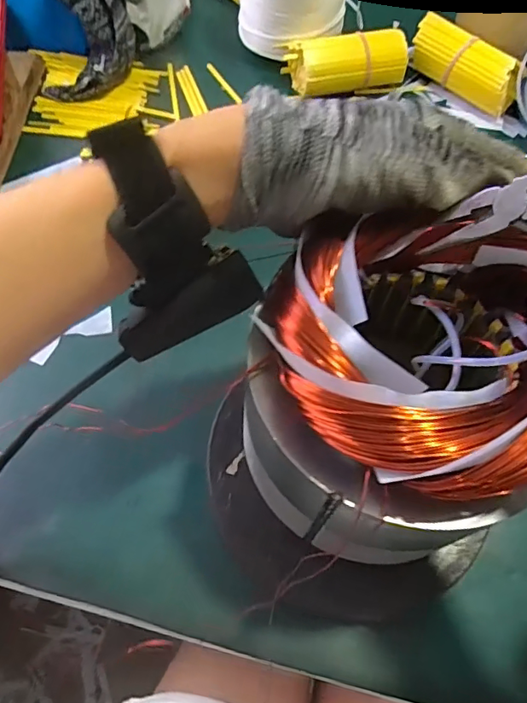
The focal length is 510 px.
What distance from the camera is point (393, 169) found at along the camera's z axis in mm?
195

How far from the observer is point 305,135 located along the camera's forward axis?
7.67 inches

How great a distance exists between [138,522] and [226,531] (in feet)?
0.214

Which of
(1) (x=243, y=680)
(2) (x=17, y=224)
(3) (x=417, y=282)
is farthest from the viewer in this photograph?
(1) (x=243, y=680)

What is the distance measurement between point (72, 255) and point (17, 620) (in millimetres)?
981

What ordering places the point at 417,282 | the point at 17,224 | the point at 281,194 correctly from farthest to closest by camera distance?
1. the point at 417,282
2. the point at 281,194
3. the point at 17,224

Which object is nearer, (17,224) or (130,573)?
(17,224)

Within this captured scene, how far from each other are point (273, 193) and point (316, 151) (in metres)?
0.024

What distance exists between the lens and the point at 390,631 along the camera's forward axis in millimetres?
325

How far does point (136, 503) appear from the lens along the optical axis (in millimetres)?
359

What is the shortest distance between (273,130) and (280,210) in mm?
35

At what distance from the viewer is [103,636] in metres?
0.923

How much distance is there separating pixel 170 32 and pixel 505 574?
25.19 inches

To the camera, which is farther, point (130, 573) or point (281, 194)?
point (130, 573)

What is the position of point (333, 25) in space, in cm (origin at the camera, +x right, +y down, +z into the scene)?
(7.7, -35.7, 55.5)

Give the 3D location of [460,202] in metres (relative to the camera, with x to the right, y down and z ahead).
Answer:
(0.079, -0.059, 0.203)

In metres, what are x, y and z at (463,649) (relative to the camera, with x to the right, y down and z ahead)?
(0.125, 0.187, 0.317)

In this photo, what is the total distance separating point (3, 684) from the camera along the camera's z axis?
89.1cm

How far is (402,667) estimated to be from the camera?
0.319 metres

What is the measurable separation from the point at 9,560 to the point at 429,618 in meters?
0.280

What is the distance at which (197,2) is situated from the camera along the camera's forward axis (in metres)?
0.629

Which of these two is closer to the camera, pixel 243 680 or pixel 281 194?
pixel 281 194

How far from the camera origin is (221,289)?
9.53 inches
